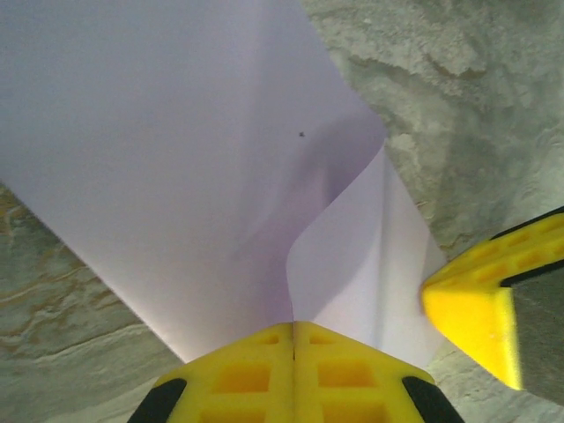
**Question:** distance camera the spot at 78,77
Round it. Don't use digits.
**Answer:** eight centimetres

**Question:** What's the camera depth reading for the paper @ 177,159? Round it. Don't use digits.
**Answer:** ten centimetres

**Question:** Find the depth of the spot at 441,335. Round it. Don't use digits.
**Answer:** fifteen centimetres

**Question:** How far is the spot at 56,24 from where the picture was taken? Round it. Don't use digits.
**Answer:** eight centimetres

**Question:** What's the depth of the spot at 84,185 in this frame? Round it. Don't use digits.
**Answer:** eight centimetres

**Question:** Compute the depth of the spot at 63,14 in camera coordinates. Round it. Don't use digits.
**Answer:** eight centimetres

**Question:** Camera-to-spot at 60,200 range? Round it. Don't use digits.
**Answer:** eight centimetres

